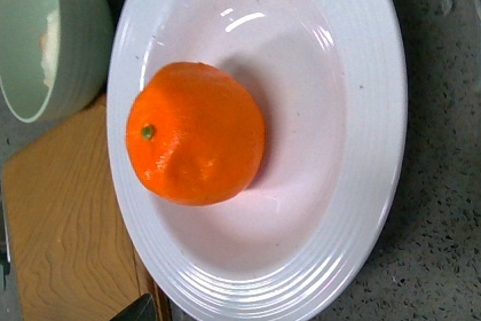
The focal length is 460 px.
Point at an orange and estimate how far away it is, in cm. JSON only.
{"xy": [195, 132], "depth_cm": 21.5}
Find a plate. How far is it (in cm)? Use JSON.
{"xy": [278, 4], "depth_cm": 22.9}
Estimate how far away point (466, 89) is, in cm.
18.0
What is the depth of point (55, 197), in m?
0.44
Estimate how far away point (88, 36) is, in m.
0.32
